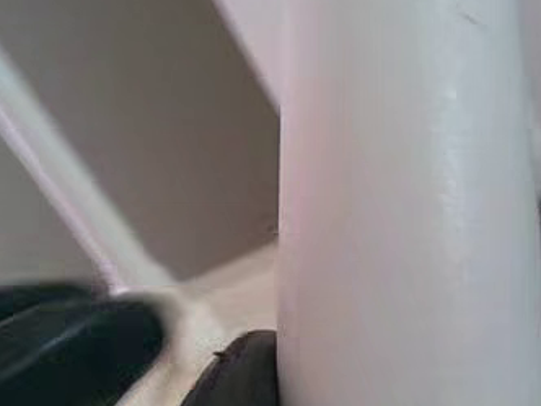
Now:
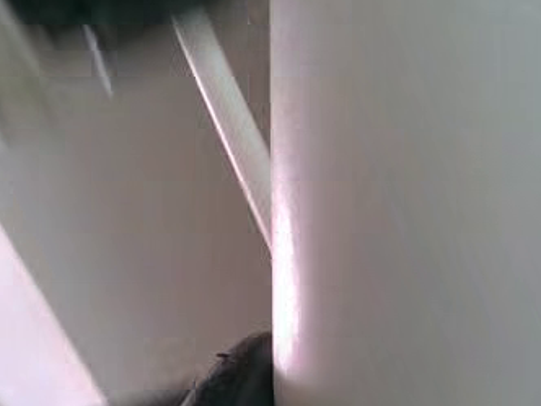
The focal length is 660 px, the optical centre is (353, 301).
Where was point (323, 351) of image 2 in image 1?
moved
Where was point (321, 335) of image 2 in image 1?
moved
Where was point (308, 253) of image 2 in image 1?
moved
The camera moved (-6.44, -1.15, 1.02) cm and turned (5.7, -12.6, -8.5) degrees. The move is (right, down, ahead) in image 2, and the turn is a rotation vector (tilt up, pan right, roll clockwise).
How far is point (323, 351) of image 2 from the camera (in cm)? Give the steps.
Match in image 1: it moved, so can't triangulate
Depth ≈ 6.8 cm
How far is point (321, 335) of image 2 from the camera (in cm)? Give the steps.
Match in image 1: it moved, so can't triangulate
Depth ≈ 6.8 cm
